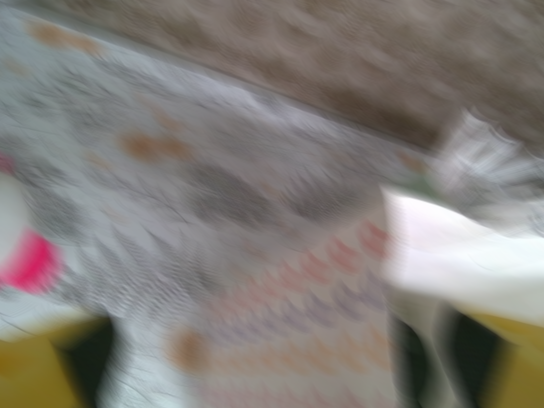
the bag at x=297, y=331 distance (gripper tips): 10.1 cm.
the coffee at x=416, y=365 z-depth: 29.7 cm.
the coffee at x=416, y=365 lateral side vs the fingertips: Right.
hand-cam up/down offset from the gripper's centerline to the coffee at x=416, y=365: 18.9 cm down.
